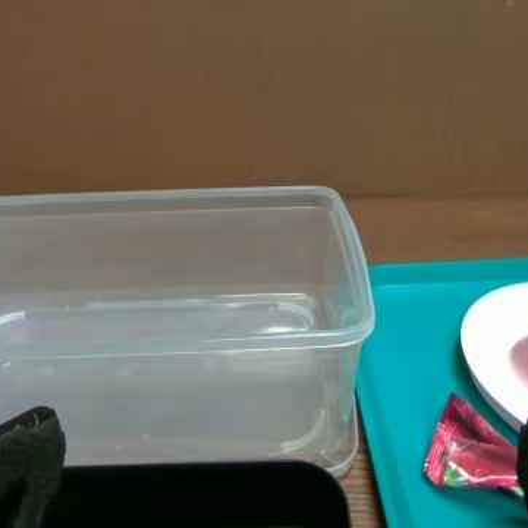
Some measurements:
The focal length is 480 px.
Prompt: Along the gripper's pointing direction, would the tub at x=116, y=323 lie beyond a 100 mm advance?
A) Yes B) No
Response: A)

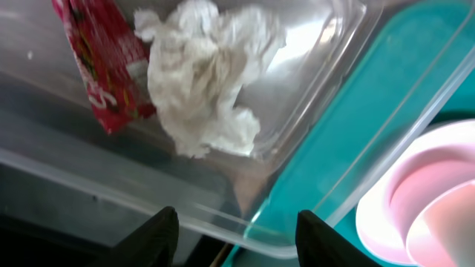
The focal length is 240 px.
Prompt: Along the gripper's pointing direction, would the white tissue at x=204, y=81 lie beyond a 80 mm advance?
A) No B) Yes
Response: B)

